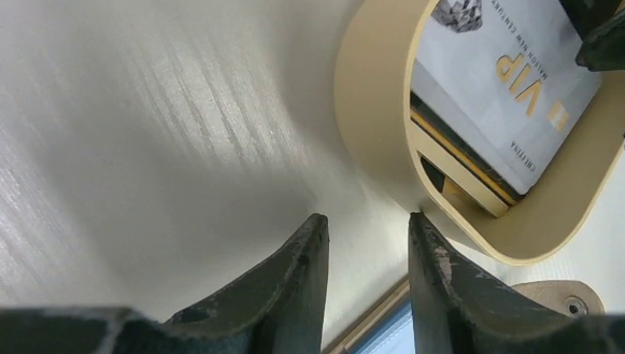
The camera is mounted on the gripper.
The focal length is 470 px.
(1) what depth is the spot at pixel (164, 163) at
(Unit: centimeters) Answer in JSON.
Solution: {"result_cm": 12.7}
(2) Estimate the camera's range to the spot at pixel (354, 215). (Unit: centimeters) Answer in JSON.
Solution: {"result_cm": 15.8}
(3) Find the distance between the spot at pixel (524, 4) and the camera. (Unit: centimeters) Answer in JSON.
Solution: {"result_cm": 14.1}
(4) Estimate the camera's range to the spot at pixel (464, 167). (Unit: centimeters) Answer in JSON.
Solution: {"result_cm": 14.9}
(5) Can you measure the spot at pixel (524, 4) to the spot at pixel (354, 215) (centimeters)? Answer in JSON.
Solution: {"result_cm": 8.9}
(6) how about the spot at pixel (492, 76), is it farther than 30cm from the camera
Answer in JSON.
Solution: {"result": false}
